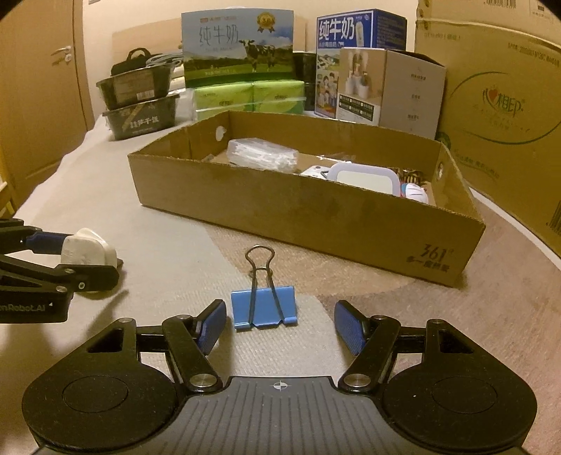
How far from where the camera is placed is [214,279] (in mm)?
195

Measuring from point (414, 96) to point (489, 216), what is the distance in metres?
0.207

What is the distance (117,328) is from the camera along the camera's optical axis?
75 millimetres

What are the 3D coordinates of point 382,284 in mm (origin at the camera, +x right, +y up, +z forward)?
(79, -33, 190)

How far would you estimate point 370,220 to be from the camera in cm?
17.9

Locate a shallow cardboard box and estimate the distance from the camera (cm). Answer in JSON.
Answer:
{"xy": [298, 207], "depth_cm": 19.5}

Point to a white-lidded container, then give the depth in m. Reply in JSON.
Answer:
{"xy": [365, 177], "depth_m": 0.208}

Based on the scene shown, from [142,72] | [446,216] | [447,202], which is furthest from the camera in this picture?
[142,72]

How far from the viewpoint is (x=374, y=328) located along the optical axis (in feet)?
0.308

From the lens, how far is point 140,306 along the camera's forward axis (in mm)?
171

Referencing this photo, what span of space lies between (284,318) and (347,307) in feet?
0.181

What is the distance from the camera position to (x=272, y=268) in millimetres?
204

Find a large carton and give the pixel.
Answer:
[501, 116]

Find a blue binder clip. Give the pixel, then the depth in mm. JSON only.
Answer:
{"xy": [264, 307], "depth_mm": 168}

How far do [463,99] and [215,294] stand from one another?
44.0cm

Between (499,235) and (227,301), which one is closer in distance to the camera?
(227,301)

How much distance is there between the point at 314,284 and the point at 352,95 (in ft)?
1.104

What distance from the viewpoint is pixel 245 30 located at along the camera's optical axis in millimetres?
465

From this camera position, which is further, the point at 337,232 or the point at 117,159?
the point at 117,159

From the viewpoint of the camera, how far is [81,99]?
114.2 centimetres

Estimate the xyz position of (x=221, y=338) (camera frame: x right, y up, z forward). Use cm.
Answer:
(-3.7, -6.1, 15.6)

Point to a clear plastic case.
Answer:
(261,154)
